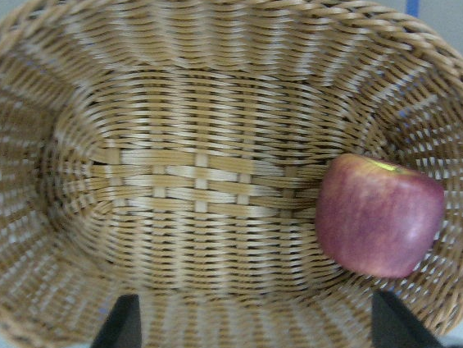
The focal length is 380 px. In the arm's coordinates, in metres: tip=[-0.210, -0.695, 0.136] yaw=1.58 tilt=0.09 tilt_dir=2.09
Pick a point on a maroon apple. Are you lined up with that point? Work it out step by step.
Maroon apple: at (381, 208)
Going straight down, the gripper lands at: (228, 230)
Offset right in the picture ≈ 0.082 m
Offset up in the picture ≈ 0.025 m
Picture right, in the arm's axes = (cos(yaw), sin(yaw)) = (cos(1.58), sin(1.58)) = (-0.009, 1.000)
Picture up, in the arm's axes = (-sin(yaw), cos(yaw)) = (-1.000, -0.009)
Move = offset right × picture right + offset up × picture up = 0.082 × (-0.009, 1.000) + 0.025 × (-1.000, -0.009) = (-0.026, 0.082) m
New position = tip + move = (-0.210, -0.695) + (-0.026, 0.082) = (-0.236, -0.613) m
Distance to move = √((-0.026)² + 0.082²) = 0.086 m
Lined up (within 0.02 m)? 0.086 ≥ 0.02, so no
